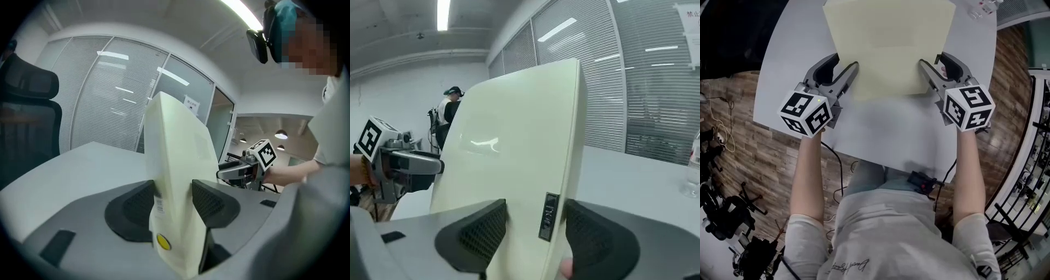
Prompt: Say which is nearer to the lens: point (x=506, y=43) or point (x=573, y=77). Tell me briefly.
Response: That would be point (x=573, y=77).

Prompt: depth from camera for point (x=602, y=179)
Tell me briefly.
Response: I'd say 36.3 centimeters.

Prompt: Compute the depth of point (x=561, y=51) in camera coordinates. Tell me briefly.
Response: I'd estimate 120.4 centimeters.

